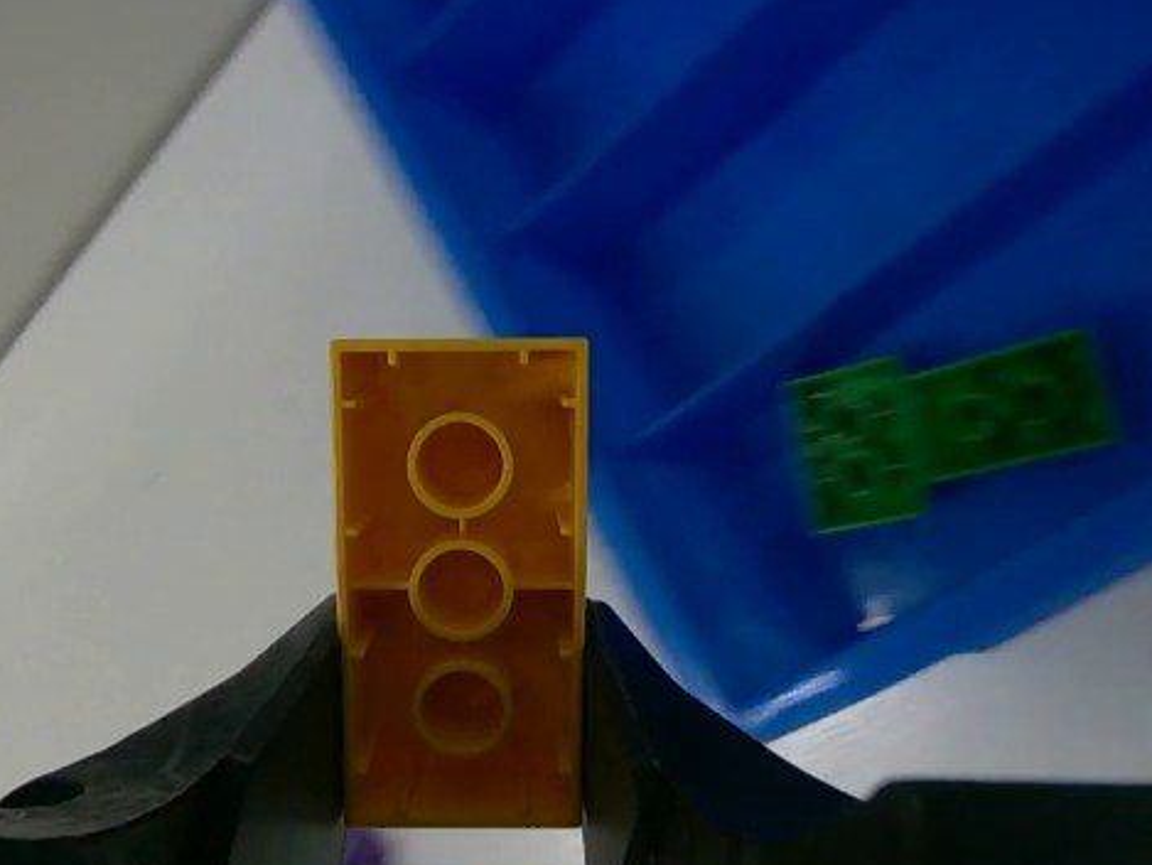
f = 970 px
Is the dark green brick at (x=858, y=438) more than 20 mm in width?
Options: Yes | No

Yes

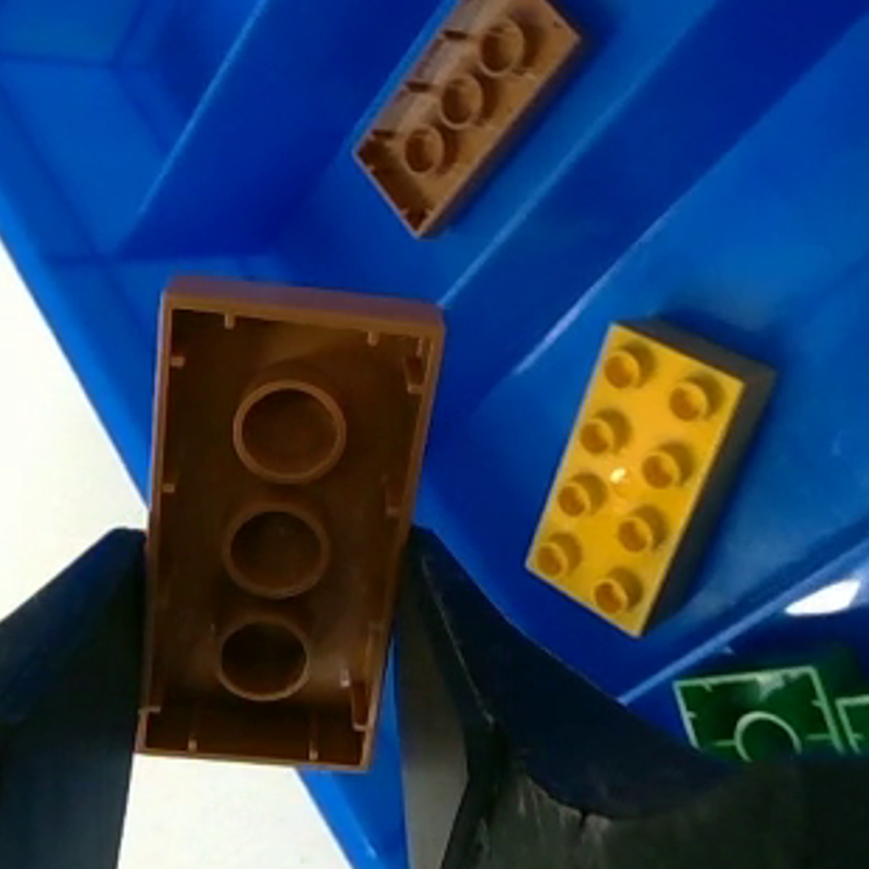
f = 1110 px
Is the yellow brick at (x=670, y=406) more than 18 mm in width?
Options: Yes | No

Yes

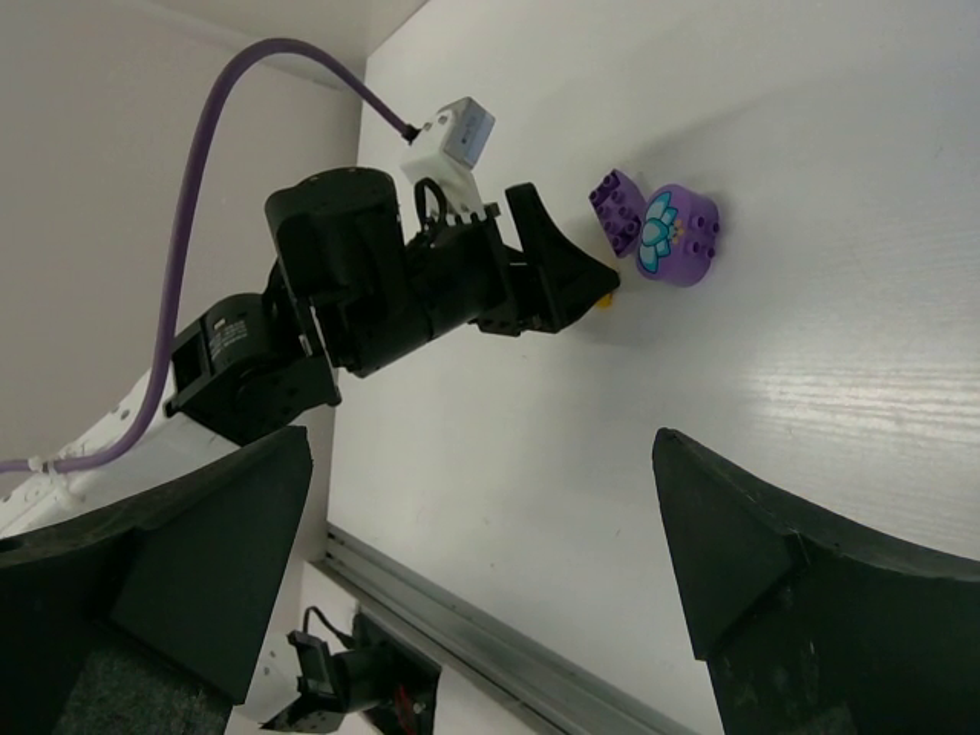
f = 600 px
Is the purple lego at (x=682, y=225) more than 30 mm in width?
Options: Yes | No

Yes

